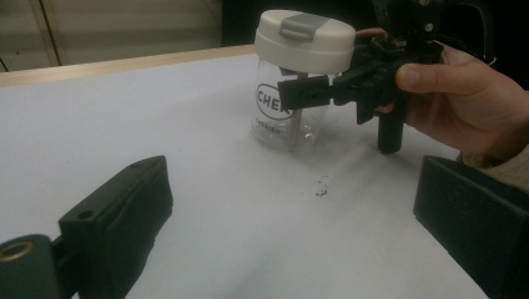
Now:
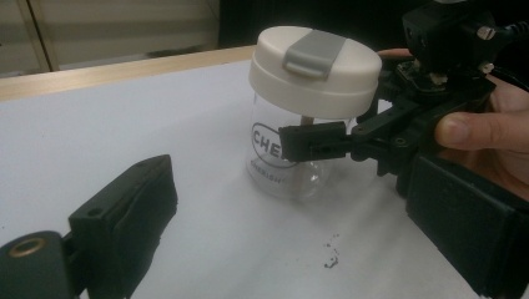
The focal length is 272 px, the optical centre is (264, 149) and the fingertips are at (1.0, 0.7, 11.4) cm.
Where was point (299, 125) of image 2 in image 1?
[293, 79]
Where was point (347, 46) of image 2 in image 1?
[330, 22]
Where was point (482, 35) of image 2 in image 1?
[421, 2]
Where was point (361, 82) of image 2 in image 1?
[339, 44]
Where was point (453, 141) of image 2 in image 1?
[409, 84]
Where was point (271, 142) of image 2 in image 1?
[272, 98]
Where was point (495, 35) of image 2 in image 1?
[431, 2]
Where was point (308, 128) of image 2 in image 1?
[300, 81]
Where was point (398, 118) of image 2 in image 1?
[369, 71]
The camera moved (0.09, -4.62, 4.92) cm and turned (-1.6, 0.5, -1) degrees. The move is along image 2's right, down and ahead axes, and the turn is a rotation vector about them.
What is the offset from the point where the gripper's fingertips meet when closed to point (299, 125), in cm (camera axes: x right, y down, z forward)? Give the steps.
In image 1: (293, 79)
Lens distortion: small
With the camera's turn undone = (293, 79) rotated by (1.6, -0.5, 1) degrees = (292, 71)
Parallax in y = 71 − 125 = -54 px
Pixels from centre = 71 − 149 = -78 px
Depth = (focal length × move down − pixels from centre × move ahead) ÷ parallax = (272 × (-4.62) − (-78) × 4.92) ÷ (-54) = (-1256.64 − (-383.76)) ÷ (-54) = -872.88 ÷ (-54) = 16.2 cm
Right of the camera = (x − centre x) × depth ÷ focal length = (299 − 264) × 16.2 ÷ 272 = 2.1 cm
Down from the camera = (y − centre y) × depth ÷ focal length = (125 − 149) × 16.2 ÷ 272 = -1.4 cm
Offset = (right, down, depth) − fingertips = (2.1, -1.4, 16.2) − (1.0, 0.7, 11.4) = (1.1, -2.1, 4.8) cm
Would closing now pinch that exact spot? no
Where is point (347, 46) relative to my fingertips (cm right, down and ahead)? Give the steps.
In image 1: (330, 22)
Lens distortion: small
With the camera's turn undone = (330, 22) rotated by (1.6, -0.5, 1) degrees = (331, 14)
Parallax in y = 14 − 46 = -32 px
Pixels from centre = 14 − 149 = -135 px
Depth = (focal length × move down − pixels from centre × move ahead) ÷ parallax = (272 × (-4.62) − (-135) × 4.92) ÷ (-32) = (-1256.64 − (-664.2)) ÷ (-32) = -592.44 ÷ (-32) = 18.5 cm
Right of the camera = (x − centre x) × depth ÷ focal length = (347 − 264) × 18.5 ÷ 272 = 5.6 cm
Down from the camera = (y − centre y) × depth ÷ focal length = (46 − 149) × 18.5 ÷ 272 = -7.0 cm
Offset = (right, down, depth) − fingertips = (5.6, -7.0, 18.5) − (1.0, 0.7, 11.4) = (4.6, -7.7, 7.1) cm
Would closing now pinch that exact spot? no
